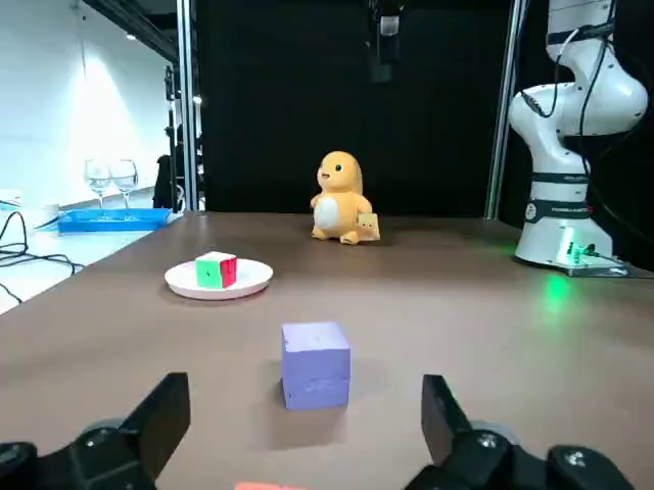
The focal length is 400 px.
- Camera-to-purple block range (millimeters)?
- 363 mm.
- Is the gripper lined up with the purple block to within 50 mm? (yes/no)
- No.
